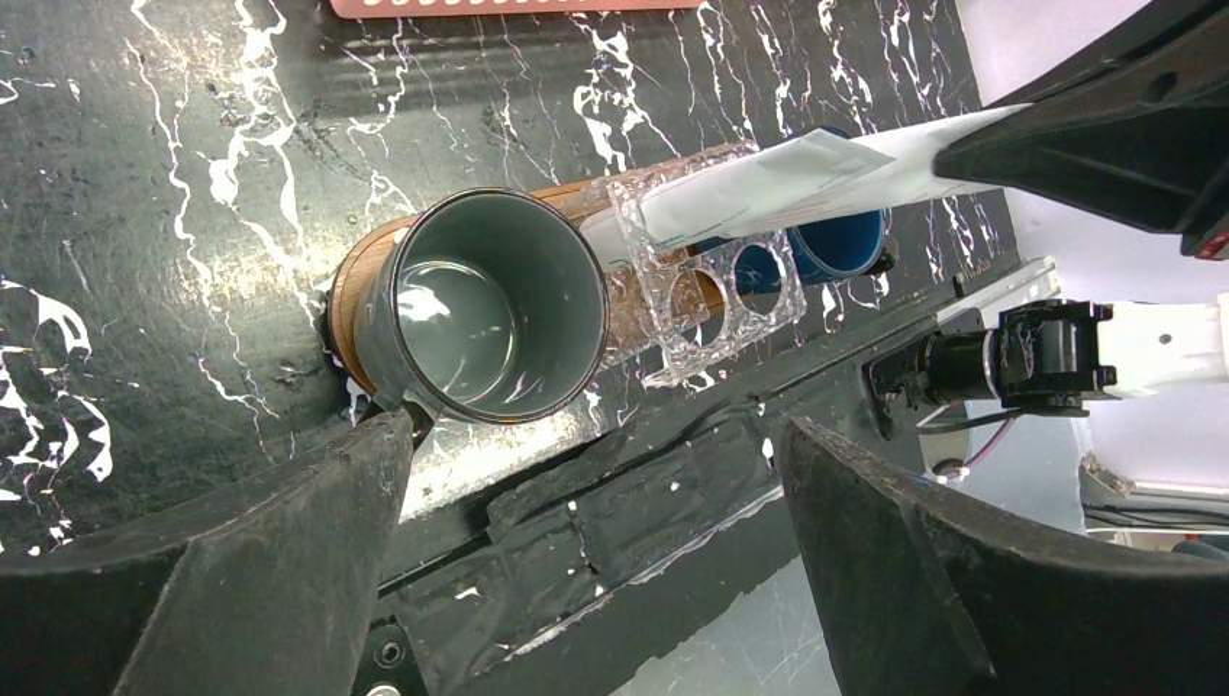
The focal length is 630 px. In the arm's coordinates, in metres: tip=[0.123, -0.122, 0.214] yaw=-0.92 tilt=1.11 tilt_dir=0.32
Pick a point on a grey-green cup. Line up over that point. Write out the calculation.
Grey-green cup: pixel (480, 319)
Where the gripper would land: (377, 431)
Gap right in the image ≈ 0.037 m
Gap up in the image ≈ 0.056 m
Image right, in the arm's axes = (cos(yaw), sin(yaw)) = (cos(-0.92), sin(-0.92)) = (0.606, -0.796)
Image up, in the arm's axes = (-sin(yaw), cos(yaw)) = (0.796, 0.606)
Move = gap right * image right + gap up * image up = 0.037 * (0.606, -0.796) + 0.056 * (0.796, 0.606) = (0.067, 0.004) m
New position = tip + move = (0.123, -0.122) + (0.067, 0.004) = (0.190, -0.118) m
Length of the move = sqrt(0.067^2 + 0.004^2) = 0.067 m
Lined up already (within 0.02 m)? 0.067 >= 0.02, so no
